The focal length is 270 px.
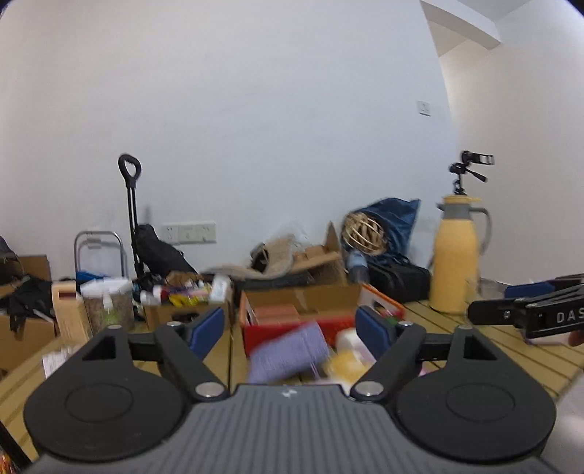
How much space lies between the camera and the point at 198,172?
1160mm

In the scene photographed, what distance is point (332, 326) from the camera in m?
0.50

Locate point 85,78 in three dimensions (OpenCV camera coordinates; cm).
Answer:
(-112.9, -90.9, 96.0)

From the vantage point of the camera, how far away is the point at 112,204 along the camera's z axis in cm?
109.1

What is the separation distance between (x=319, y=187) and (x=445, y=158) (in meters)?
0.83

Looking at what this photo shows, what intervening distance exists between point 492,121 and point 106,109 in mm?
2989

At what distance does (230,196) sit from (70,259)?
3.002ft

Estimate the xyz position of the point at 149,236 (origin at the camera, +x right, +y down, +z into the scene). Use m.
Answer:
(-0.539, -0.025, 0.943)

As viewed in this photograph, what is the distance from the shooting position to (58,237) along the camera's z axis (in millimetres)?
1034

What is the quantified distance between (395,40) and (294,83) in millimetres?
799

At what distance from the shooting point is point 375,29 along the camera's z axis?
4.052ft

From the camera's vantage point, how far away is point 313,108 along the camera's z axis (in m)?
1.22

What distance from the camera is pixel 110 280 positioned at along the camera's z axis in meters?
0.59

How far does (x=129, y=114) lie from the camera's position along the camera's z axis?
3.469 feet

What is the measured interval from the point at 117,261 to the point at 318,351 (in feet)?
3.70

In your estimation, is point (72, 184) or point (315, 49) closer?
point (72, 184)

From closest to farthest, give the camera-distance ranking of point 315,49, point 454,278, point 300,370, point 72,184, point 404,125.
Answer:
point 300,370 → point 454,278 → point 72,184 → point 315,49 → point 404,125

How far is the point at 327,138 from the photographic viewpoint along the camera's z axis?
4.102 feet

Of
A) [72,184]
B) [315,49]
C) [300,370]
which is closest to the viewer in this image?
[300,370]

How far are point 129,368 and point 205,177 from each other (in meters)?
1.21

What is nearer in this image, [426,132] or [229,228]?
[229,228]

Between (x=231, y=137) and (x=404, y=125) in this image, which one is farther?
(x=404, y=125)

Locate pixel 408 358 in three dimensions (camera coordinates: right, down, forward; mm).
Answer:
(37, 36, 74)
